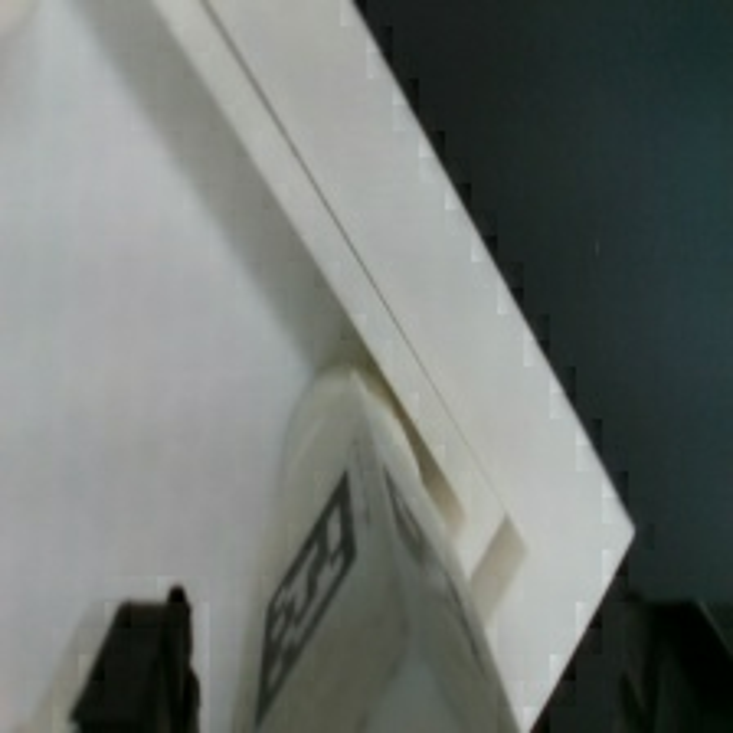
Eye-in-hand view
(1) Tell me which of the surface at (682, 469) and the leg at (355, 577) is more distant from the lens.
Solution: I'd go with the surface at (682, 469).
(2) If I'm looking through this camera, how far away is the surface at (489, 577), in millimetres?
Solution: 122 mm.
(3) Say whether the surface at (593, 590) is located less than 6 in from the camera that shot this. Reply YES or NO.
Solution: YES
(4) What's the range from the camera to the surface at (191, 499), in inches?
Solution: That's 5.4 in.
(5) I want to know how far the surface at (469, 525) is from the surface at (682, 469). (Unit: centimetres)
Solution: I'd say 8.1 cm.
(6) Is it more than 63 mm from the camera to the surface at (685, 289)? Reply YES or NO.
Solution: YES
